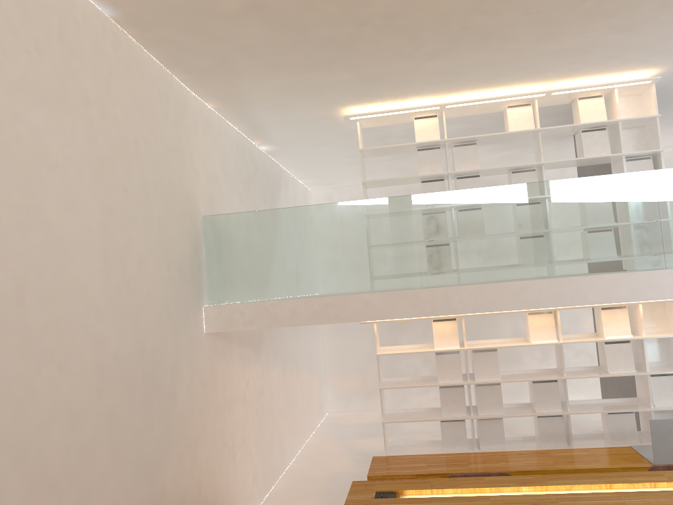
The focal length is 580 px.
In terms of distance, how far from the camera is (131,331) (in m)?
3.64

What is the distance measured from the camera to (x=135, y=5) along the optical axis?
3.61 m

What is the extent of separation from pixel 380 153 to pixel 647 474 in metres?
4.19

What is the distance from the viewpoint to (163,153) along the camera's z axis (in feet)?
14.2

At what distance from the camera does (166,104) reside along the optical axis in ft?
14.7

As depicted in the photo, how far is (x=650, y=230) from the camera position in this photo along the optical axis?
4455 millimetres

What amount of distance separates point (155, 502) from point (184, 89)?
3.17 meters

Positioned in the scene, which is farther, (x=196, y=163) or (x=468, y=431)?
(x=468, y=431)

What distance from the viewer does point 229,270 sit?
4.93m

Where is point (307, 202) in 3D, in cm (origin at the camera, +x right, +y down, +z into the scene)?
(-49, -86, 993)

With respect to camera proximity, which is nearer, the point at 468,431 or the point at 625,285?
the point at 625,285

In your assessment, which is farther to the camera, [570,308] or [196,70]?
[570,308]

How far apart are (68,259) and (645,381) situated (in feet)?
16.7

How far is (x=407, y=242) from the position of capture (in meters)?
4.72

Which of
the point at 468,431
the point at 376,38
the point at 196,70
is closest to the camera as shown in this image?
the point at 376,38

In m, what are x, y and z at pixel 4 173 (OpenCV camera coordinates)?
(-1.50, -0.36, 2.64)

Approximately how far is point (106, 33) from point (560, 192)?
3445 mm

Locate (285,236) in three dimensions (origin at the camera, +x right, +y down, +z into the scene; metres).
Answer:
(-0.43, -0.13, 4.88)

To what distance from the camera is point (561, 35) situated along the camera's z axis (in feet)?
14.6

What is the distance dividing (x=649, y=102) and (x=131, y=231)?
4.94 metres

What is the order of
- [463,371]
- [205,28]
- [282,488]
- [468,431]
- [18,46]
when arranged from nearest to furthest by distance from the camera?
1. [18,46]
2. [205,28]
3. [282,488]
4. [468,431]
5. [463,371]

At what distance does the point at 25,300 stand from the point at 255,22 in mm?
2372

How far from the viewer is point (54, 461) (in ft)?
9.17
